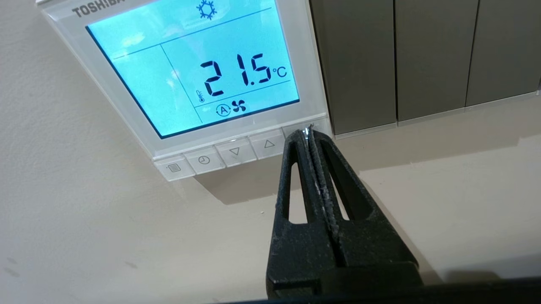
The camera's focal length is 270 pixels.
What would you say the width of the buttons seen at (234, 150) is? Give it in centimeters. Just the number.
1.5
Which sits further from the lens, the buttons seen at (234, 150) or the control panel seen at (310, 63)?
buttons
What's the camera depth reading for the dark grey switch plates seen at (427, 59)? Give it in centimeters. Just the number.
10.1
